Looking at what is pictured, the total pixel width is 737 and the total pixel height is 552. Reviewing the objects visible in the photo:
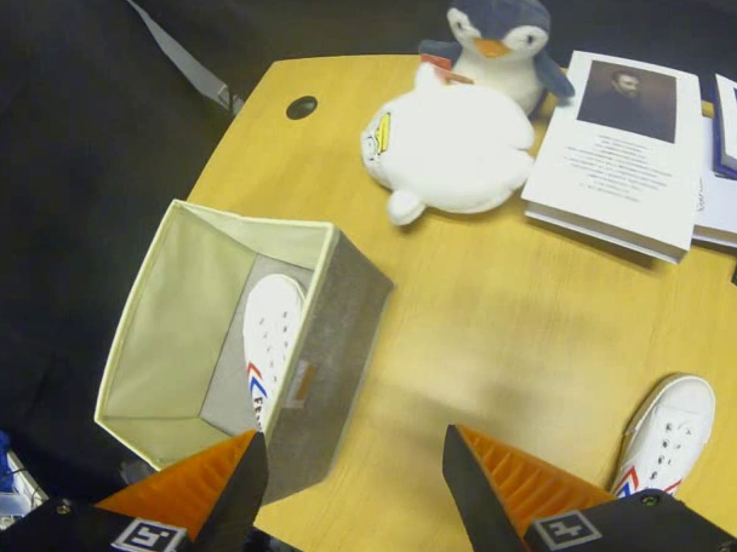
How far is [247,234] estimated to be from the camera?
37.5cm

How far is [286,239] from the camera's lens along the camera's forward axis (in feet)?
1.10

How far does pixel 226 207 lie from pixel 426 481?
1.688 feet

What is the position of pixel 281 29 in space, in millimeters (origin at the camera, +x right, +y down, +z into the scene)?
(-149, -509, 571)

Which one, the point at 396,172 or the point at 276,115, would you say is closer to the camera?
the point at 396,172

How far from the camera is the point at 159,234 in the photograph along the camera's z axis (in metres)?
0.33

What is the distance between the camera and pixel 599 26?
0.33 meters

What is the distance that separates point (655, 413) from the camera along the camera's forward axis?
10.47 inches

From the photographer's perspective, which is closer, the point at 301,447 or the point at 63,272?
the point at 301,447

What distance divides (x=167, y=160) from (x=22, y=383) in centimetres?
75.3

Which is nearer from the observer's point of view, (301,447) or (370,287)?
(301,447)

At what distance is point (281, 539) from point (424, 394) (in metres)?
0.27

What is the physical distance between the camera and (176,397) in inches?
14.86

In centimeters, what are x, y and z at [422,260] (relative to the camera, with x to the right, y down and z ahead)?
(6.0, -1.9, 43.5)

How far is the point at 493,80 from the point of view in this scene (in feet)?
1.16

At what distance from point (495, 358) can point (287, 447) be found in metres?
0.21

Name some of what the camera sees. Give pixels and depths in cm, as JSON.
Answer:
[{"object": "penguin plush", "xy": [498, 40], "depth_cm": 29.2}, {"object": "table", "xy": [510, 335], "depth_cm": 37.1}, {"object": "grey fabric storage box", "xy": [341, 335], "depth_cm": 32.8}, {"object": "white plush toy", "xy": [449, 144], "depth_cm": 35.3}]

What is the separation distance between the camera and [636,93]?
324mm
